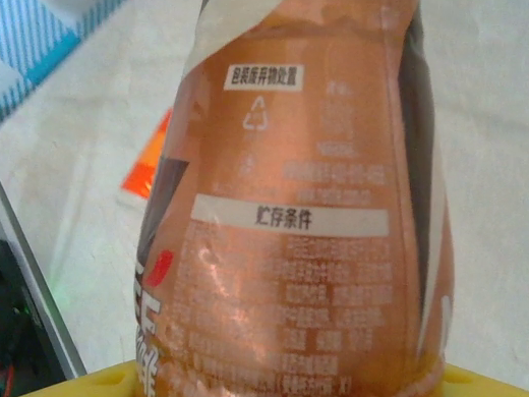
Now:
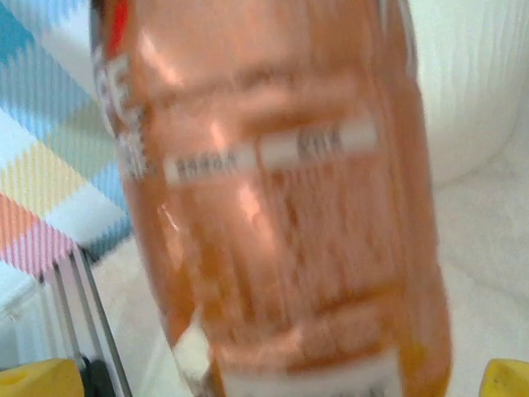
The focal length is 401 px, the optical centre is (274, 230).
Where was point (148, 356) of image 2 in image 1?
[56, 231]
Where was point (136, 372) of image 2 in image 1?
[45, 249]
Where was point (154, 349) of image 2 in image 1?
[62, 222]
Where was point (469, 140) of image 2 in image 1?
out of view
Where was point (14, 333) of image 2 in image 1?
out of view
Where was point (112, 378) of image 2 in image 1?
[18, 258]
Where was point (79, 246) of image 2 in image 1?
out of view
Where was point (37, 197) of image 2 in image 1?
out of view
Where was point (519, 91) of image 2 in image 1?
out of view
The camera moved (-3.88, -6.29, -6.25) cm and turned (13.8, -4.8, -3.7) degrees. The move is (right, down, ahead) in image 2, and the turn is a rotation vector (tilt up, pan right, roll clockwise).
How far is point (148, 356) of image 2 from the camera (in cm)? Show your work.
Match in image 1: (56, 231)
Lens distortion: small
Corrected for the turn = (56, 231) rotated by (-13.8, 4.8, 3.7) degrees = (90, 314)
Shift in x = 90 - 148 = -58 px
Pixels from centre = 90 - 274 = -184 px
Depth = (focal length × move right - pixels from centre × move ahead) / shift = (401 × (-3.88) - (-184) × (-6.25)) / (-58) = (-1555.88 - 1150) / (-58) = -2705.88 / (-58) = 46.7 cm
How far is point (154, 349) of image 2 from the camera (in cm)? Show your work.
Match in image 1: (62, 222)
Lens distortion: small
Corrected for the turn = (62, 222) rotated by (-13.8, 4.8, 3.7) degrees = (97, 306)
Shift in x = 97 - 154 = -57 px
Pixels from centre = 97 - 274 = -177 px
Depth = (focal length × move right - pixels from centre × move ahead) / shift = (401 × (-3.88) - (-177) × (-6.25)) / (-57) = (-1555.88 - 1106.25) / (-57) = -2662.13 / (-57) = 46.7 cm
